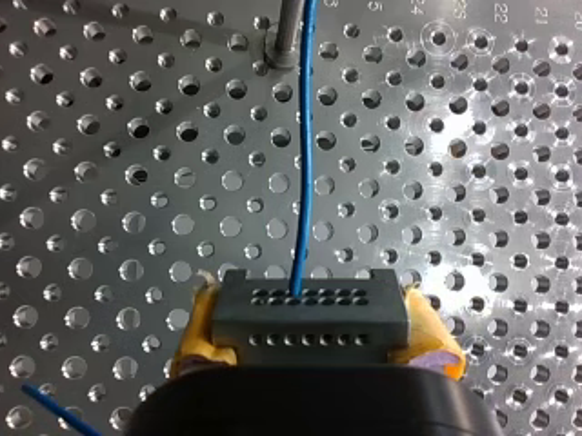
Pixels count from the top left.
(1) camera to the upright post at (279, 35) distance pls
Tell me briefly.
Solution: Depth: 8.9 inches.
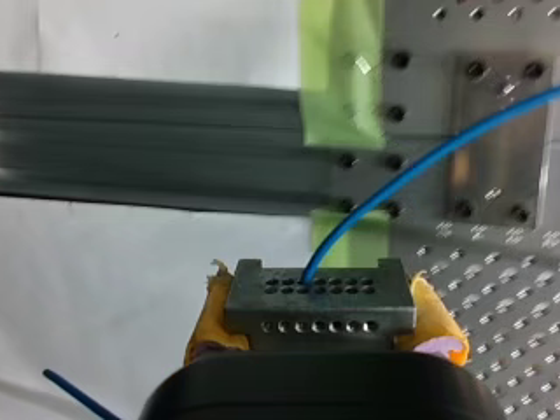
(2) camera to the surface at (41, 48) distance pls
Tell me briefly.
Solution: Depth: 15.0 inches.
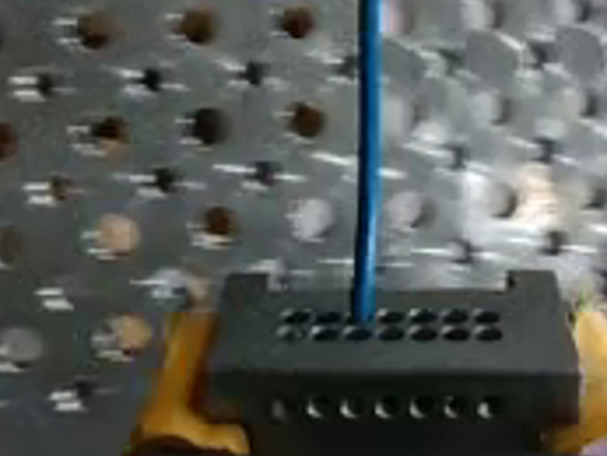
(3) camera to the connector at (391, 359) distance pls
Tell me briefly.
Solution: Depth: 4.5 inches.
